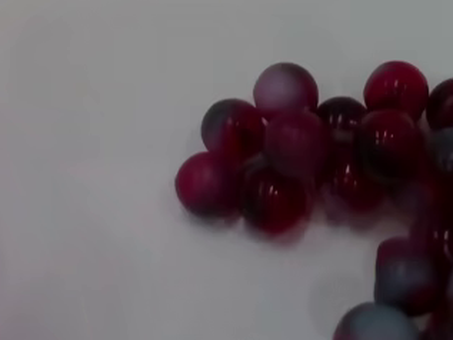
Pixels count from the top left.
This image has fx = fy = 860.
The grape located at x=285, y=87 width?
18 mm
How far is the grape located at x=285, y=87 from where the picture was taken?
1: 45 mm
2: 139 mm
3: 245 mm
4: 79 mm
3
